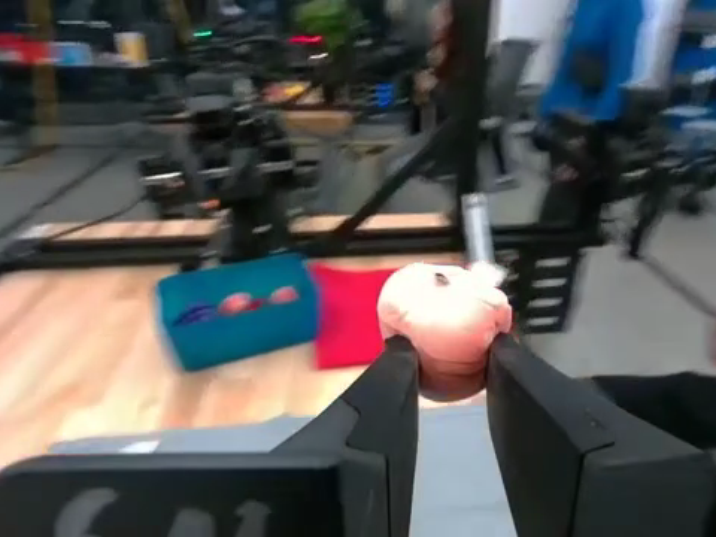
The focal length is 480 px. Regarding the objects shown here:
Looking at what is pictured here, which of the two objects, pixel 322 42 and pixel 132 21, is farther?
pixel 132 21

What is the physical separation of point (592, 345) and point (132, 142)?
3.694m

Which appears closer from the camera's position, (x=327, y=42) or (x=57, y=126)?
(x=327, y=42)

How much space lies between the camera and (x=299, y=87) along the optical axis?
2015 mm

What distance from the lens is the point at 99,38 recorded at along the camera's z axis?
3688 millimetres

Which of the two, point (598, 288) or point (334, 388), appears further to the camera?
point (598, 288)

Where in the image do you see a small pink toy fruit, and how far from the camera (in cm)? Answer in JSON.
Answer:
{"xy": [442, 312], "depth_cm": 10.6}

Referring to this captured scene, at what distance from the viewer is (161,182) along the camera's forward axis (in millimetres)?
601

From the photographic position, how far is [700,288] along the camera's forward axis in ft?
7.506

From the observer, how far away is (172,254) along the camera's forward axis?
810 mm

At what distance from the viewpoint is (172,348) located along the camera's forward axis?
55.4 centimetres

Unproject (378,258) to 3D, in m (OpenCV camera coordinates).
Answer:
(0.036, -0.016, 0.814)

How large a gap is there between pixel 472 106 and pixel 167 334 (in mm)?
525

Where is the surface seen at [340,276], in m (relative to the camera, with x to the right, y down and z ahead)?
(-0.024, 0.013, 0.747)

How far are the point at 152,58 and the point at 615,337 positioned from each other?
136.04 inches

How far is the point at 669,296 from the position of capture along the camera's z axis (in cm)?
226.7

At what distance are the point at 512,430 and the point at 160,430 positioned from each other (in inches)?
18.88

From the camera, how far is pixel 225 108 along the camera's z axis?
1.934 ft
